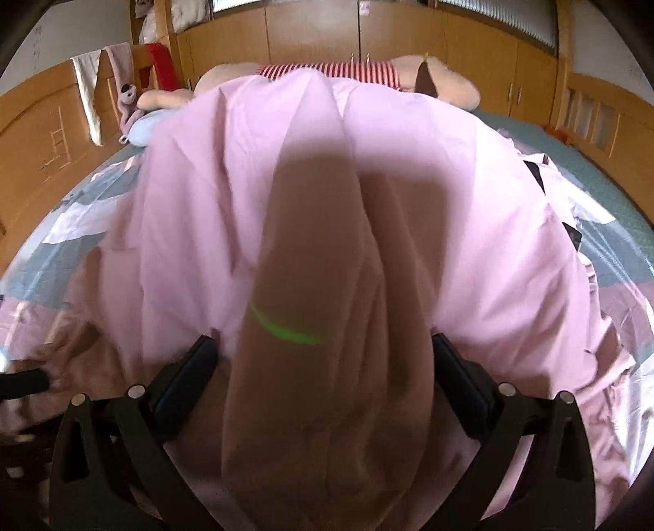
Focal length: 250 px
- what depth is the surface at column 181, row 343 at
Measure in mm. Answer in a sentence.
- The surface at column 181, row 343 appears at a camera distance of 110 mm.
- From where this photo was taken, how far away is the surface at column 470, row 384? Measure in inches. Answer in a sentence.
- In this image, the depth of the surface at column 470, row 384 is roughly 2.7 in.
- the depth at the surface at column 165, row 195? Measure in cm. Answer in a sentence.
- Looking through the camera, the surface at column 165, row 195 is about 11.3 cm away.
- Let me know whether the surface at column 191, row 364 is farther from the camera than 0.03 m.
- yep
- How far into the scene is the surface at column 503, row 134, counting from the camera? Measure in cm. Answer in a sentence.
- Along the camera's viewing axis, the surface at column 503, row 134 is 47.7 cm out.
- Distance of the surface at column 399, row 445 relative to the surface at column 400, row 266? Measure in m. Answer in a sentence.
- The distance from the surface at column 400, row 266 to the surface at column 399, row 445 is 0.071 m.
